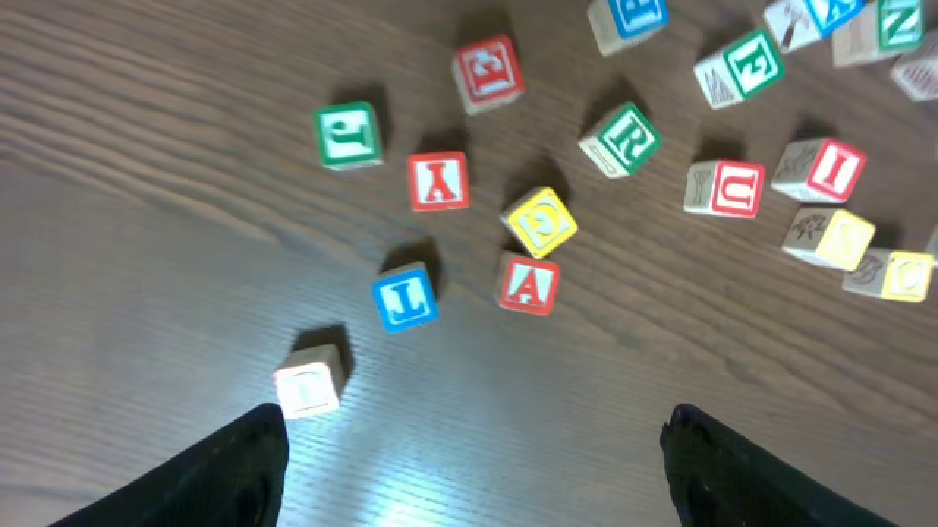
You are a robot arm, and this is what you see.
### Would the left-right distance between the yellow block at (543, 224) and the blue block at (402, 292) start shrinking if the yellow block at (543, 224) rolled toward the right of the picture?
no

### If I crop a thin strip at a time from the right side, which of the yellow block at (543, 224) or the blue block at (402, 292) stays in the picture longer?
the blue block

